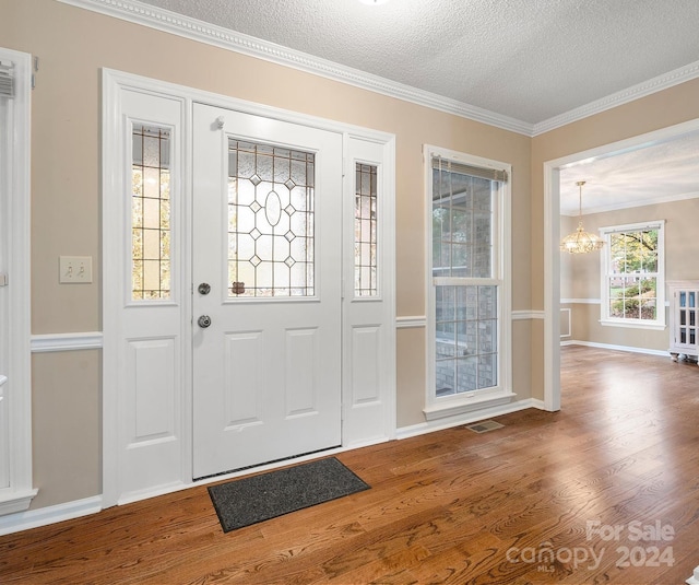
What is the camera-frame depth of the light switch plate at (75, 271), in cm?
199.6
